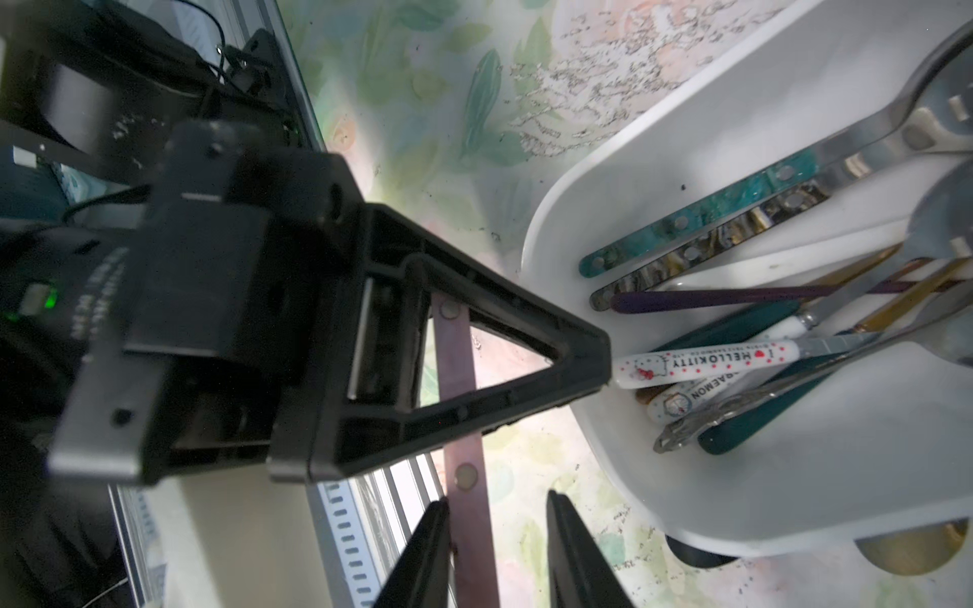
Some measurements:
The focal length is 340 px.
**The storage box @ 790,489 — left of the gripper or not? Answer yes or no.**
No.

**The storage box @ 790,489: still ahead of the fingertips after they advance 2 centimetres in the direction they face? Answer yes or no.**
Yes.

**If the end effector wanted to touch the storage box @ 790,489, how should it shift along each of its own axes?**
13.6 centimetres to the right / 4.8 centimetres down / 4.3 centimetres forward.

